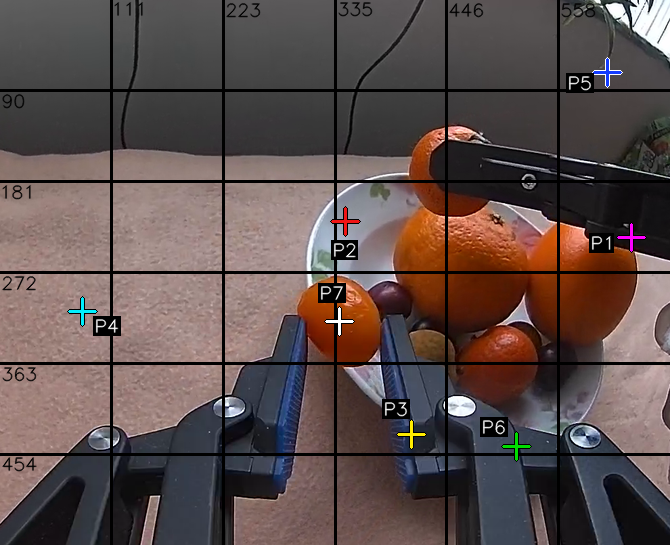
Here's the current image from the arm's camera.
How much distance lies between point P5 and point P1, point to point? 644 mm
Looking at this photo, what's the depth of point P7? 118 mm
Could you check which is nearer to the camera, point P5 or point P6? point P6
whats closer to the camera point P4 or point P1 point P1
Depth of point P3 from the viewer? 78 mm
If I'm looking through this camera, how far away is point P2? 223 mm
